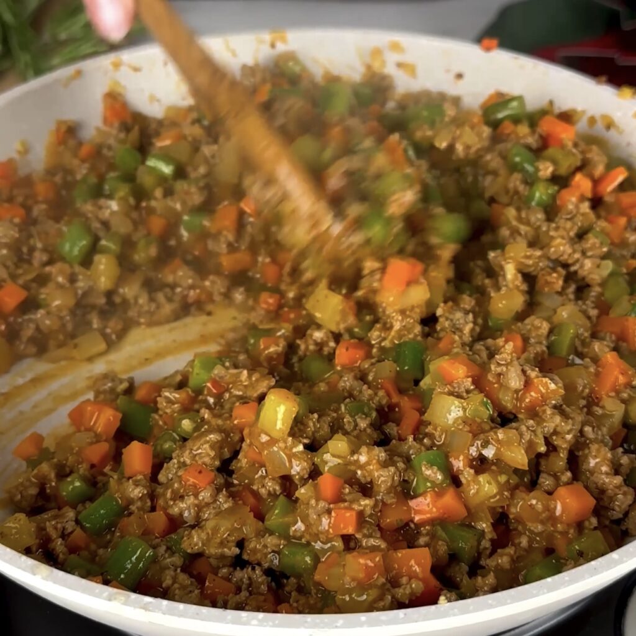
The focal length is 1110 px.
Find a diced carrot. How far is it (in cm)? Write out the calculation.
Pixel: (438, 506)
Edges: (411, 508), (463, 504)
Apparent size = sqrt((463 - 411)^2 + (508 - 504)^2) = 52 px
True size: about 1.4 cm
Depth = focal length * true size / apparent size = 1110 * 1.4 / 52 = 29.9 cm
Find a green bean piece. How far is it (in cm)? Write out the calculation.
Pixel: (130, 561)
Edges: (117, 582), (142, 540)
Apparent size = sqrt((142 - 117)^2 + (582 - 540)^2) = 49 px
True size: about 1.4 cm
Depth = focal length * true size / apparent size = 1110 * 1.4 / 49 = 31.7 cm
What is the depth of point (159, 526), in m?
0.318
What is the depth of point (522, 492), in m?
0.312
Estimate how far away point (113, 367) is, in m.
0.382
